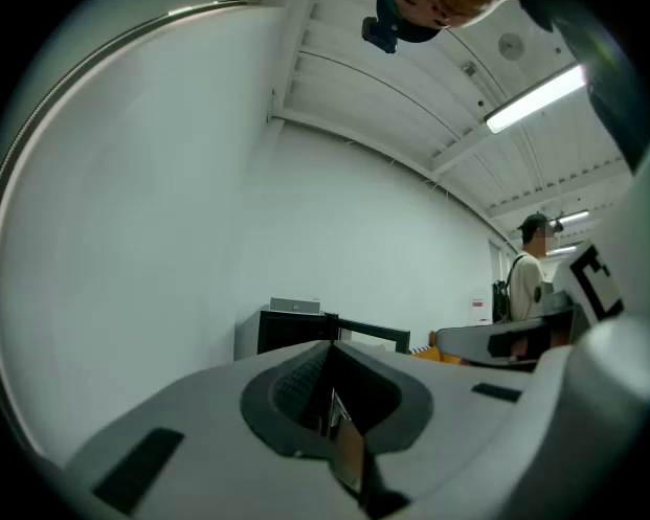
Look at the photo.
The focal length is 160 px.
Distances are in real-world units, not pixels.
Q: What is the Euclidean distance between the point at (x=197, y=309) and the point at (x=432, y=158)? Use a full sentence.
A: distance from the point at (x=197, y=309) to the point at (x=432, y=158) is roughly 2.74 metres
Q: Find the depth of the point at (x=336, y=123). Use a full sentence.
A: From where the picture was taken, the point at (x=336, y=123) is about 1.29 metres away.
Q: Give an estimate of the distance between the point at (x=386, y=225) and the point at (x=375, y=333). Use a full sentence.
A: The segment joining the point at (x=386, y=225) and the point at (x=375, y=333) has a length of 1.15 metres.
Q: How far does the point at (x=400, y=301) sit from the point at (x=336, y=123)? Use a full sentence.
A: distance from the point at (x=336, y=123) to the point at (x=400, y=301) is roughly 1.85 metres
Q: So is the point at (x=432, y=158) further from the camera than 4 metres, would you say?
A: no
Q: Checking: how far is the point at (x=423, y=330) from my camera right now? Use a full sentence.
A: The image puts the point at (x=423, y=330) at a depth of 1.39 metres.
Q: How far does the point at (x=400, y=301) lie from the point of view of this shot? Use a full sentence.
A: The camera sees the point at (x=400, y=301) at a depth of 1.35 metres.
